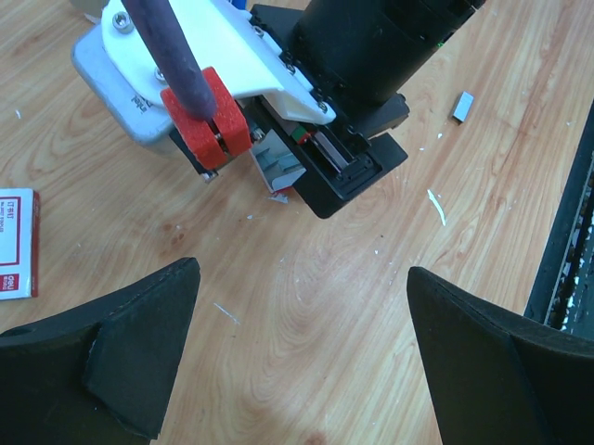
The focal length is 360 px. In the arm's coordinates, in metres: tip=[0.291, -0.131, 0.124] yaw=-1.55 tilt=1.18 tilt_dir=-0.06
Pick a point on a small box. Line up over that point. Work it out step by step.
Small box: pixel (19, 203)
Spot straight below the gripper: (268, 298)
Error right in the image ≈ -0.161 m
Error up in the image ≈ 0.048 m
Image right, in the arm's axes = (cos(yaw), sin(yaw)) = (cos(-1.55), sin(-1.55)) = (0.021, -1.000)
Image up, in the arm's axes = (-sin(yaw), cos(yaw)) = (1.000, 0.021)
Move = error right * image right + error up * image up = -0.161 * (0.021, -1.000) + 0.048 * (1.000, 0.021) = (0.045, 0.162) m
Target = tip + move = (0.291, -0.131) + (0.045, 0.162) = (0.336, 0.031) m
Length of the move = sqrt(0.045^2 + 0.162^2) = 0.168 m
Already lined up (within 0.02 m)? 0.168 >= 0.02, so no
